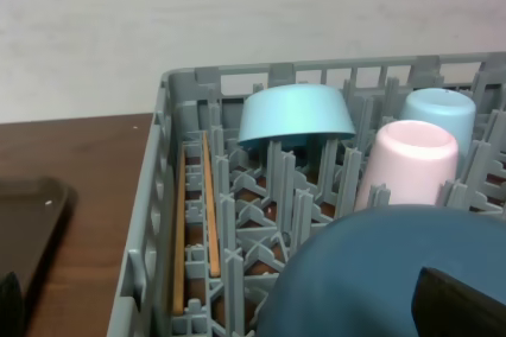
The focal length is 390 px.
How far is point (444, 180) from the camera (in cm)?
27.2
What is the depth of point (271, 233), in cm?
33.4
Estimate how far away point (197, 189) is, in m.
0.404
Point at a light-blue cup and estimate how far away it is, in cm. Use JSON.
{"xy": [438, 106], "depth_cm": 33.0}
